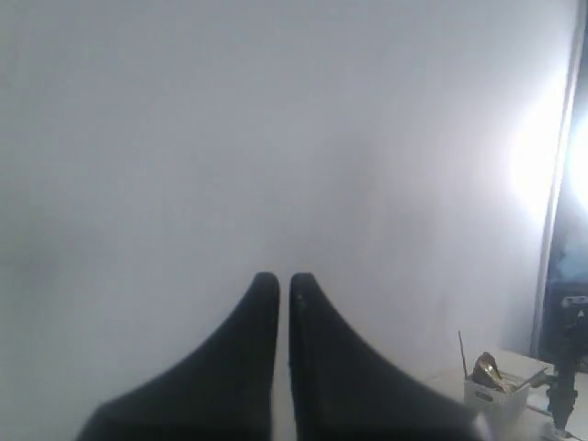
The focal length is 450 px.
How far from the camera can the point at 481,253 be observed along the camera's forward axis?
165.2 cm

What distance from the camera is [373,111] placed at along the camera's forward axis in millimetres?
1140

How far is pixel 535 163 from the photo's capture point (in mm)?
1938

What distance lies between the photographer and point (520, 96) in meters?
1.777

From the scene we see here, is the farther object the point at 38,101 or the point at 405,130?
the point at 405,130

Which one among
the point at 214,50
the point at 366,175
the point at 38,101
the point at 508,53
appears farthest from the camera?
the point at 508,53

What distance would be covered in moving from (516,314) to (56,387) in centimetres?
183.9

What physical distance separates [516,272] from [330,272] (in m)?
1.191

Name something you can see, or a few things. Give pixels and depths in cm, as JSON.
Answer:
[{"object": "small white box", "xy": [495, 394], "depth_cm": 131.0}, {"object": "dark stand", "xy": [562, 368], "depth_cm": 135.8}]

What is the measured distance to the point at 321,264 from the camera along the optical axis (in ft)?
3.426

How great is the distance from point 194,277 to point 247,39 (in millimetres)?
454

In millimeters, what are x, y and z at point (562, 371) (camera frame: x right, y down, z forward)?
(804, 510, 1357)

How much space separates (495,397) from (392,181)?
2.270 ft

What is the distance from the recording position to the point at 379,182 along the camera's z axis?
1186mm

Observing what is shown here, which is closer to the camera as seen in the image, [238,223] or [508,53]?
[238,223]

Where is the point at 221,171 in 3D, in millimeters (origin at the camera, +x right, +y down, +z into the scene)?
(-130, -53, 832)

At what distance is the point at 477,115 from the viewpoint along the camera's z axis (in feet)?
5.066

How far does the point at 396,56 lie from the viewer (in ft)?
3.896
